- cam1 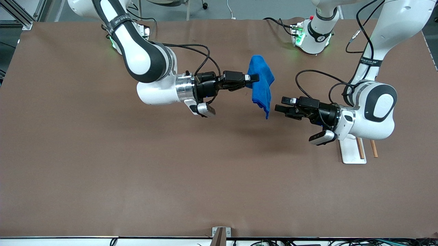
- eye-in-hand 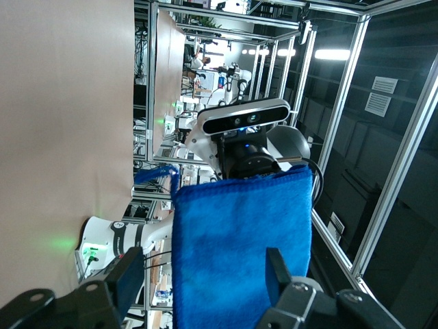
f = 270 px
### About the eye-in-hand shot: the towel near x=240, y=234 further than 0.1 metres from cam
yes

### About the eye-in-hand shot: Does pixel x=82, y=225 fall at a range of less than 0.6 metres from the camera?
no

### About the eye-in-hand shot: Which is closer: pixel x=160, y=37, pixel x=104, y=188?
pixel x=104, y=188

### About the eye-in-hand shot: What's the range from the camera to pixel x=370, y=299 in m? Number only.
0.103

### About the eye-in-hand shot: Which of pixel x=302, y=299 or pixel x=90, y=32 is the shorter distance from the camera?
pixel x=302, y=299

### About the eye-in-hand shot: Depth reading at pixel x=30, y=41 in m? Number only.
0.578

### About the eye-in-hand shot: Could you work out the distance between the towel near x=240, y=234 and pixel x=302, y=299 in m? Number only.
0.108

